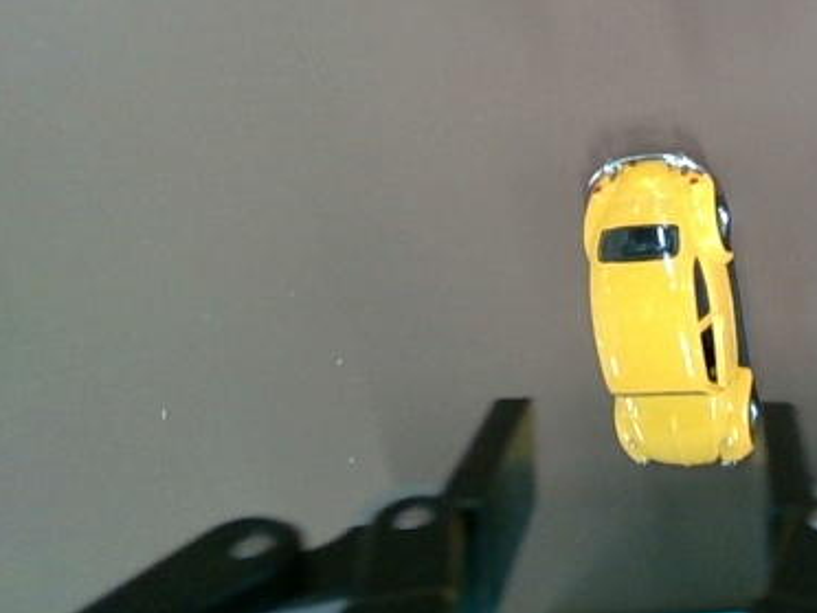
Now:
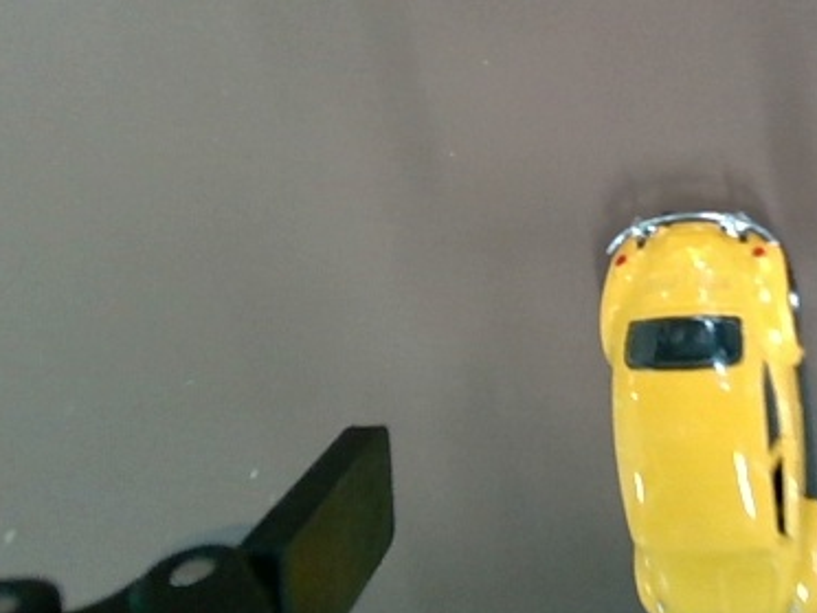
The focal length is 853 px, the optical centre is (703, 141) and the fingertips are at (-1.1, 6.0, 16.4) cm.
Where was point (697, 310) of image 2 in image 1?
[649, 221]
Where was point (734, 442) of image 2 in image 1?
[676, 314]
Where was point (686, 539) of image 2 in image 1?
[646, 390]
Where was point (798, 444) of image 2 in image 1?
[726, 321]
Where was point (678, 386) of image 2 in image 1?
[635, 273]
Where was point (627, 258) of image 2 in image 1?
[602, 188]
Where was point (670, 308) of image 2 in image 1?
[631, 220]
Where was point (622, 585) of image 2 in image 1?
[609, 432]
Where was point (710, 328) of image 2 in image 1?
[659, 233]
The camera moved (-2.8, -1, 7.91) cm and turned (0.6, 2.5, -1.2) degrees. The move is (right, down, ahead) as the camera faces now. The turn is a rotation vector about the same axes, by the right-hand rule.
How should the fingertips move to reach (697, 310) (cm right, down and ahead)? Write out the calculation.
Match in image 1: (649, 221)
Lens distortion: small
With the camera's turn undone = (649, 221) rotated by (-0.6, -2.5, 1.2) degrees = (610, 229)
Parallax in x = 610 - 697 = -87 px
Pixels from centre = 610 - 703 = -93 px
Depth = (focal length * move right - pixels from centre * move ahead) / parallax = (853 * (-2.8) - (-93) * 7.91) / (-87) = (-2388.4 - (-735.63)) / (-87) = -1652.77 / (-87) = 19.0 cm
Right of the camera = (x - centre x) * depth / focal length = (697 - 703) * 19.0 / 853 = -0.1 cm
Down from the camera = (y - centre y) * depth / focal length = (310 - 141) * 19.0 / 853 = 3.8 cm
Offset = (right, down, depth) - fingertips = (-0.1, 3.8, 19.0) - (-1.1, 6.0, 16.4) = (1.0, -2.2, 2.6) cm
Would closing now pinch that exact spot? no
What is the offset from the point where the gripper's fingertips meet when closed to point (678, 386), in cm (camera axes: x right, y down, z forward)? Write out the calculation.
Match in image 1: (635, 273)
Lens distortion: small
With the camera's turn undone = (635, 273) rotated by (-0.6, -2.5, 1.2) degrees = (594, 281)
Parallax in y = 281 - 386 = -105 px
Pixels from centre = 281 - 141 = 140 px
Depth = (focal length * move down - pixels from centre * move ahead) / parallax = (853 * (-1) - 140 * 7.91) / (-105) = (-853 - 1107.4) / (-105) = -1960.4 / (-105) = 18.7 cm
Right of the camera = (x - centre x) * depth / focal length = (678 - 703) * 18.7 / 853 = -0.5 cm
Down from the camera = (y - centre y) * depth / focal length = (386 - 141) * 18.7 / 853 = 5.4 cm
Offset = (right, down, depth) - fingertips = (-0.5, 5.4, 18.7) - (-1.1, 6.0, 16.4) = (0.6, -0.6, 2.3) cm
Would closing now pinch that exact spot? no
